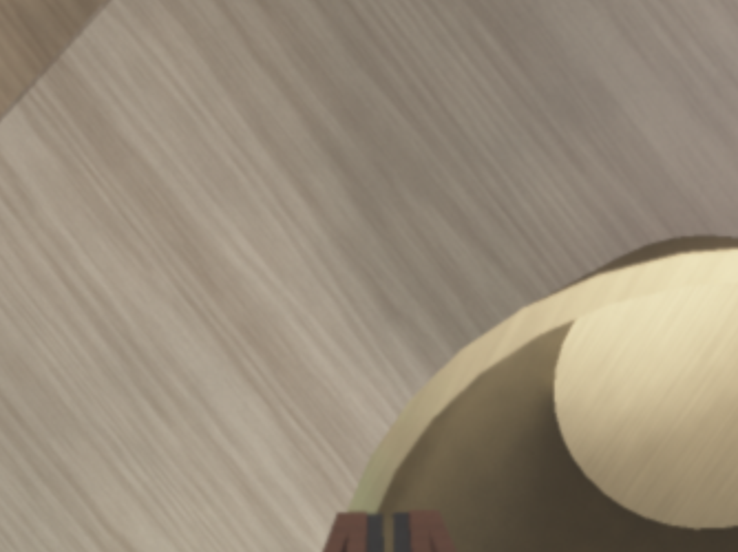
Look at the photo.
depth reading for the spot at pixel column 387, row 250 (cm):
20
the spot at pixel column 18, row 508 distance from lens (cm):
24
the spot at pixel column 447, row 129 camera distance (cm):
19
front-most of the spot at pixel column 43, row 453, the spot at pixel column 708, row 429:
spot at pixel column 708, row 429
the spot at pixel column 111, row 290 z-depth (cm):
22
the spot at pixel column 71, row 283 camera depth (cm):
22
